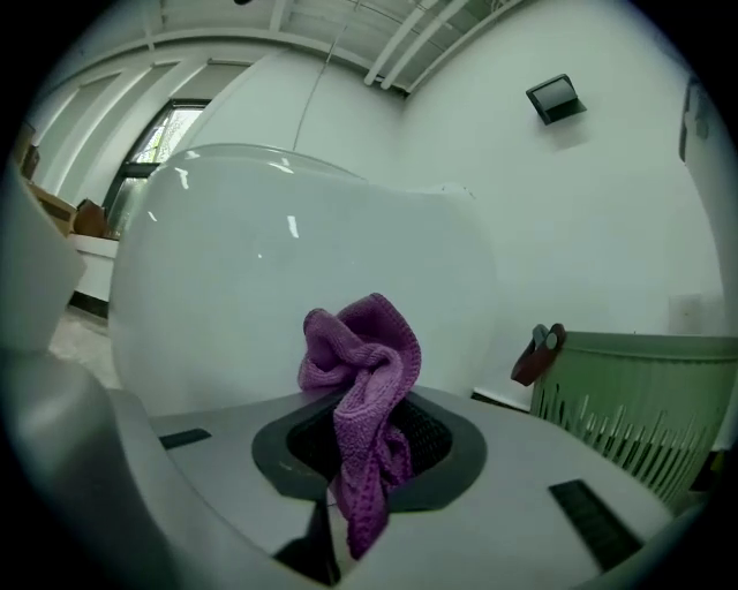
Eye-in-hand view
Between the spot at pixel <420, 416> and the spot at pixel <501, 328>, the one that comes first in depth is the spot at pixel <420, 416>.
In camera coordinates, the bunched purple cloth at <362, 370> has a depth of 91mm.
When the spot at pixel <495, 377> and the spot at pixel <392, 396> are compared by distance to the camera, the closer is the spot at pixel <392, 396>.
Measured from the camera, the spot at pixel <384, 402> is 72mm away.
